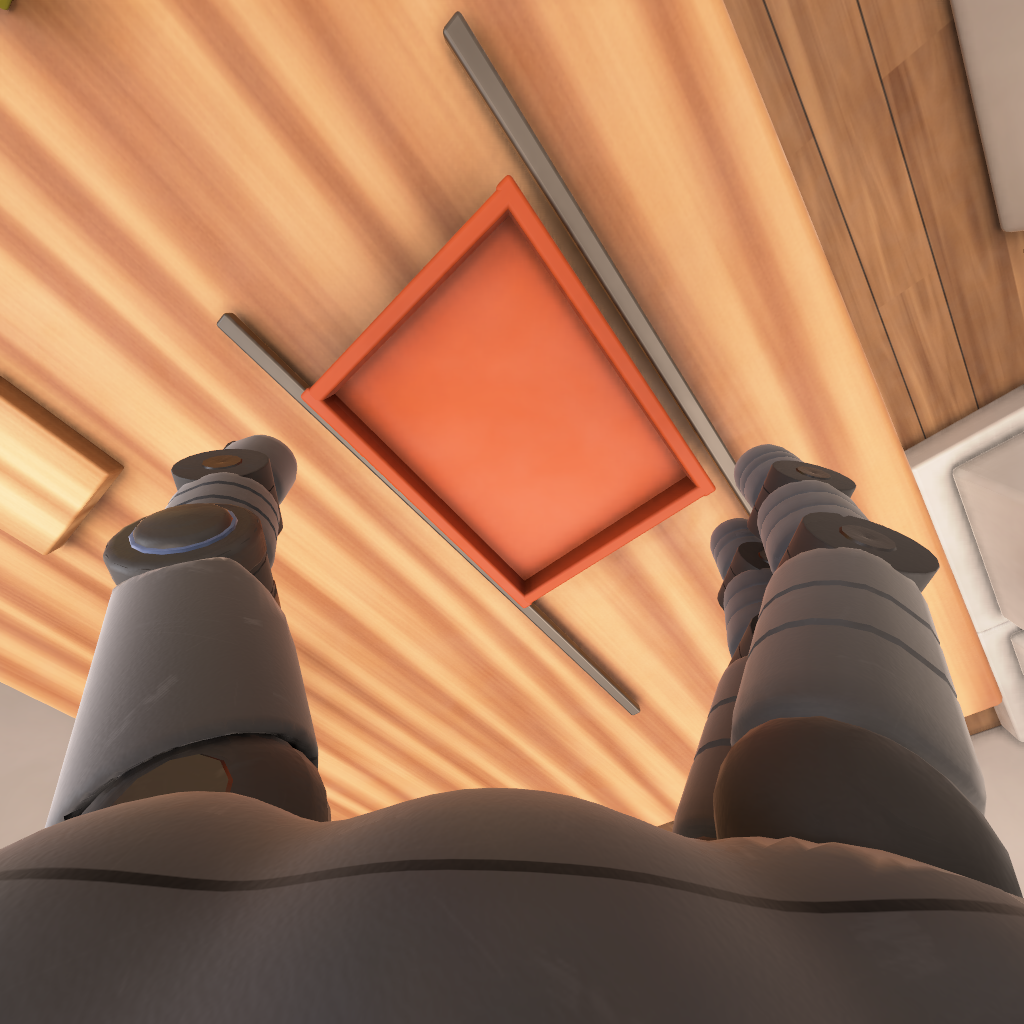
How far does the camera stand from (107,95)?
18.4 cm

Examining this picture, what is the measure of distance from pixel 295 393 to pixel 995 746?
2.736 meters

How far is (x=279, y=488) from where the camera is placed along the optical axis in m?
0.135

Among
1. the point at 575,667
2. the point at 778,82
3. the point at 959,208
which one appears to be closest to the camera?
the point at 575,667

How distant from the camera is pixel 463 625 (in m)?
0.335

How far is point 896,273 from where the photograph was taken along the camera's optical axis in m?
0.938

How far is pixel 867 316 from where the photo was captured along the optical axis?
0.981m

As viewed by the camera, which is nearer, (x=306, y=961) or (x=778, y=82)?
(x=306, y=961)

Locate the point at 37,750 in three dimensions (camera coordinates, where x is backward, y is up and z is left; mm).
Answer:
(-1332, -780, 1551)

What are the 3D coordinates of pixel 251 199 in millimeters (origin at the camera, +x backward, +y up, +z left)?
(-202, 155, 129)

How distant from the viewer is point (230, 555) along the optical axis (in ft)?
0.273

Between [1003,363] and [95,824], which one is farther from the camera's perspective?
[1003,363]

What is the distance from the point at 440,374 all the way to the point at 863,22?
1.202 m

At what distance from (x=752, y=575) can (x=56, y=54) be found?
0.354 meters

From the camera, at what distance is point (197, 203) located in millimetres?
203

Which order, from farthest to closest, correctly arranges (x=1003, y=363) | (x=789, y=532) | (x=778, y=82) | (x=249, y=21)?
1. (x=1003, y=363)
2. (x=778, y=82)
3. (x=249, y=21)
4. (x=789, y=532)

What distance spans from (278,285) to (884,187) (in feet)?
4.116

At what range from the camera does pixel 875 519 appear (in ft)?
0.926

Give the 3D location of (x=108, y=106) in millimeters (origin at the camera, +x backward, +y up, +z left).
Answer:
(-186, 185, 184)

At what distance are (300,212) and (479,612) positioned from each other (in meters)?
0.274

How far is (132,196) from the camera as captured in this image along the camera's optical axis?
0.662ft

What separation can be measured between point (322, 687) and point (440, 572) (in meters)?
0.178

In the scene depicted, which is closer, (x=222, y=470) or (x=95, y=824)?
(x=95, y=824)
